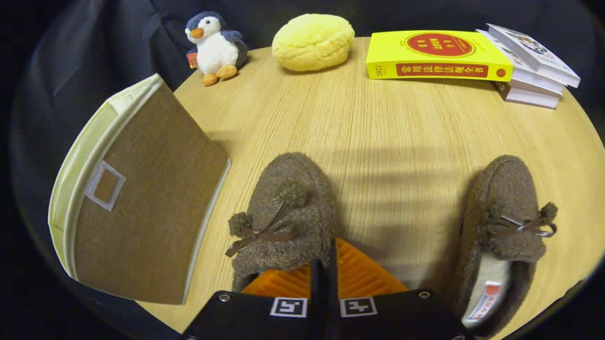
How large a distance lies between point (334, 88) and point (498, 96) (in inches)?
12.30

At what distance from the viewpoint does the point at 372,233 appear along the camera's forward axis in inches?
8.48

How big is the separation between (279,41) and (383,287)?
45.7 cm

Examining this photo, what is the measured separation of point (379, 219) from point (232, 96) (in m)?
0.42

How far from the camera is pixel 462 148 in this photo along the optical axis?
0.23m

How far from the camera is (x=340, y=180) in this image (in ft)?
0.86

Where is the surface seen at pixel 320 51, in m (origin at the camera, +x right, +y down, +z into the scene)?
(0.029, -0.256, 0.349)

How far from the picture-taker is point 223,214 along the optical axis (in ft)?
0.92

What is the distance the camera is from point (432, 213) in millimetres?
204

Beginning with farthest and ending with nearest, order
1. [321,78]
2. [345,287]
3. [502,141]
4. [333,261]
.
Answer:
[321,78], [502,141], [333,261], [345,287]

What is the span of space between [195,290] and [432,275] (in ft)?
0.95

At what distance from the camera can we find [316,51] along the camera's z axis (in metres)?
0.35

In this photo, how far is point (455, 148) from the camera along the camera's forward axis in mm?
231

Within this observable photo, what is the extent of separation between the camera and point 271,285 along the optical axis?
9.1 cm

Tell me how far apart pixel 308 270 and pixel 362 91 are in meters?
0.33

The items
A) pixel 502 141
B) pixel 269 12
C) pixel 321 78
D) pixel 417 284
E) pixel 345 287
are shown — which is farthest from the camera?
pixel 269 12

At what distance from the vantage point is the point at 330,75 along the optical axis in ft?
1.27

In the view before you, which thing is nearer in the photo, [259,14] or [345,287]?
[345,287]

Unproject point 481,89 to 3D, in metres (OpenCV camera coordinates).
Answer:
(0.315, -0.159, 0.260)

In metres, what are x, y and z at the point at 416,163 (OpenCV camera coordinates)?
(0.140, -0.007, 0.242)

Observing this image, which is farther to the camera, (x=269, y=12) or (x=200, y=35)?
(x=269, y=12)

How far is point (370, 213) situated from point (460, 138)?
0.17 meters

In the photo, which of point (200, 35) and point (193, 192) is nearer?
point (193, 192)
